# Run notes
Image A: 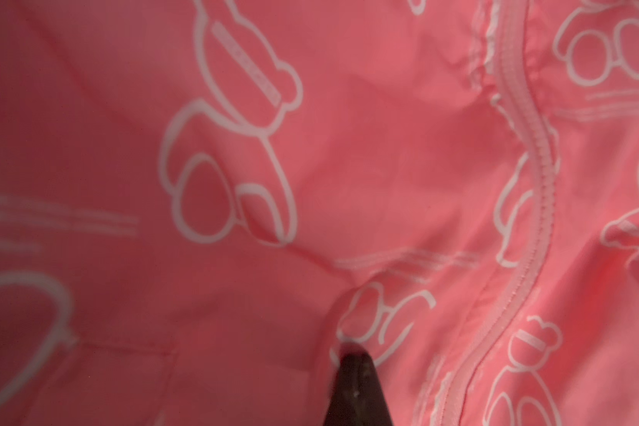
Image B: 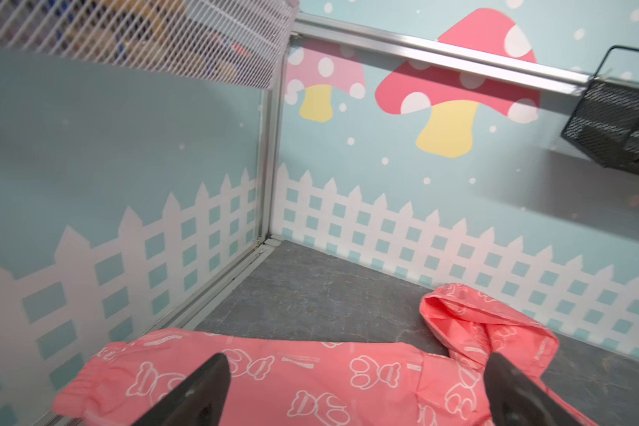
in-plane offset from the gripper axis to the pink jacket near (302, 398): Left 6 cm, down 22 cm.
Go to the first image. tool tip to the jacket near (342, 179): 7 cm.
